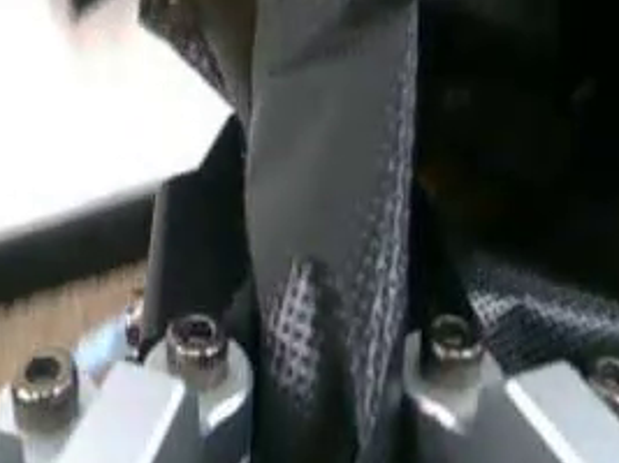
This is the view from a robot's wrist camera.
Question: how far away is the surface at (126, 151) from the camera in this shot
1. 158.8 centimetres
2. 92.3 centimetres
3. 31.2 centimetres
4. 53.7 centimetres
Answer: 4

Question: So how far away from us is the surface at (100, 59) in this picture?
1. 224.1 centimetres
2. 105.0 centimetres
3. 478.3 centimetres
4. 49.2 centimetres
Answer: 4

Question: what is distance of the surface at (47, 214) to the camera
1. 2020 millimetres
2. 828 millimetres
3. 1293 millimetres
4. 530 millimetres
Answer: 4

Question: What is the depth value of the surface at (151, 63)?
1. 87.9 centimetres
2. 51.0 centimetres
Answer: 2

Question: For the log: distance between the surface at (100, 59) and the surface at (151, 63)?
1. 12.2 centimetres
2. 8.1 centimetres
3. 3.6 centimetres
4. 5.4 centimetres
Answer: 3

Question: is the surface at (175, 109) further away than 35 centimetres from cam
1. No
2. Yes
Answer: 2

